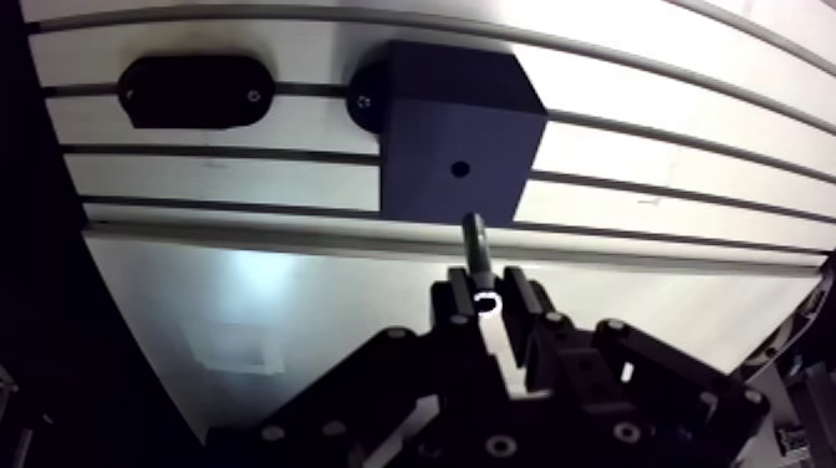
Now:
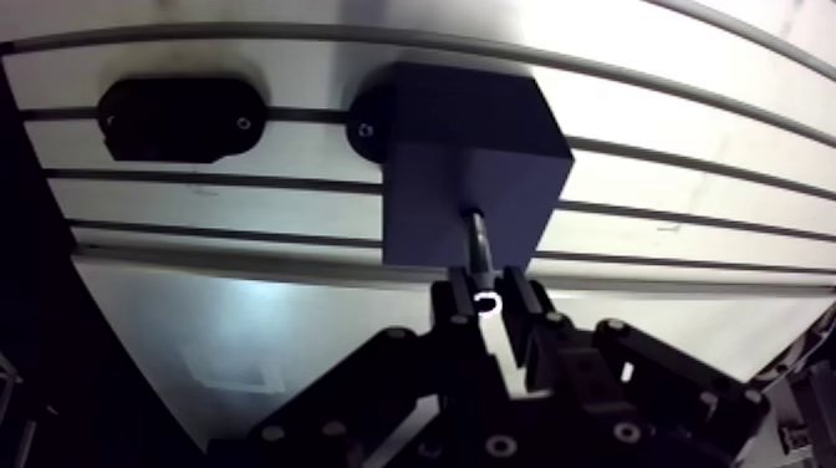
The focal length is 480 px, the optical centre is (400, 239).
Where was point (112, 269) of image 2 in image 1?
[121, 244]
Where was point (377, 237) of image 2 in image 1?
[375, 208]
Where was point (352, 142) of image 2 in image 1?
[352, 114]
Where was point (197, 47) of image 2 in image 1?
[213, 27]
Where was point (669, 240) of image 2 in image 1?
[650, 214]
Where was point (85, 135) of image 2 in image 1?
[104, 110]
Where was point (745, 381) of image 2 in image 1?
[738, 372]
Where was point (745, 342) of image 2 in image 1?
[733, 323]
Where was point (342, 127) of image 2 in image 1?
[343, 100]
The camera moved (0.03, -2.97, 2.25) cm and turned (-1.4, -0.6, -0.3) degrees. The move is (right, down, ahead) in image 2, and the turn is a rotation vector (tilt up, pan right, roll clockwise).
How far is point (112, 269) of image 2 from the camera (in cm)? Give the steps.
Same point in image 1: (121, 244)
Lens distortion: too large to triangulate
Depth ~ 32.6 cm
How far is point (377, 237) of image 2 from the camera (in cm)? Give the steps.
Same point in image 1: (375, 208)
Lens distortion: small
With the camera's turn undone = (375, 208) rotated by (1.4, 0.6, 0.3) degrees = (380, 196)
Parallax in y = 196 - 237 = -41 px
Pixels from centre = 196 - 239 = -43 px
Depth = (focal length * move down - pixels from centre * move ahead) / parallax = (480 * (-2.97) - (-43) * 2.25) / (-41) = (-1425.6 - (-96.75)) / (-41) = -1328.85 / (-41) = 32.4 cm
